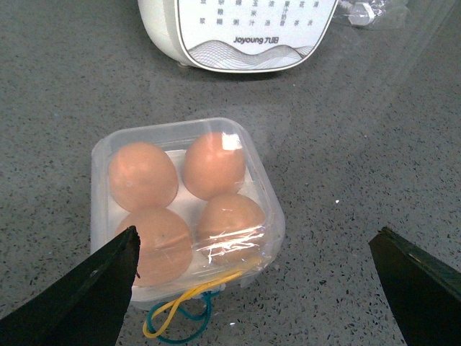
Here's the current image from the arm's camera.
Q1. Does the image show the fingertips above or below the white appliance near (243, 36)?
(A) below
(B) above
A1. A

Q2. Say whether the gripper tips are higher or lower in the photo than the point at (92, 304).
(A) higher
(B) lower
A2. A

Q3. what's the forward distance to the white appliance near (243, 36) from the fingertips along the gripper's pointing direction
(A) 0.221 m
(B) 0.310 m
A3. A

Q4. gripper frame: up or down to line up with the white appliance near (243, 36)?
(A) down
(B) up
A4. B

